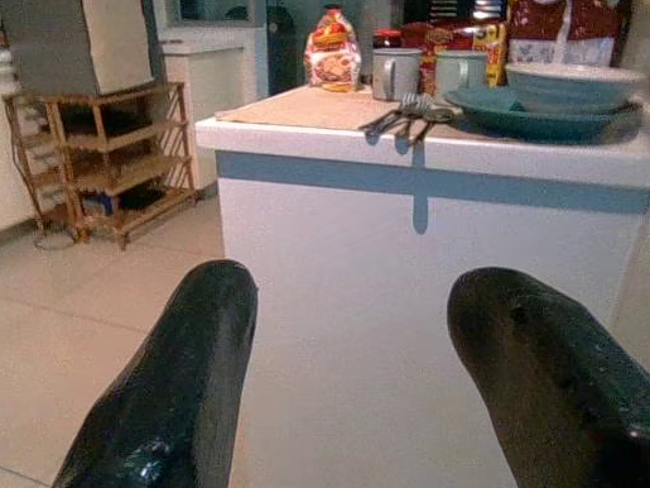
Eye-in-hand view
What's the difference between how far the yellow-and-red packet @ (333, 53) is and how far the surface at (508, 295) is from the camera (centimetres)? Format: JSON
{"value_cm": 84.2}

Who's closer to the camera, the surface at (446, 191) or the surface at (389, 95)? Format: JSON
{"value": "surface at (446, 191)"}

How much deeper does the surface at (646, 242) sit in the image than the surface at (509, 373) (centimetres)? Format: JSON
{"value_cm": 45.6}

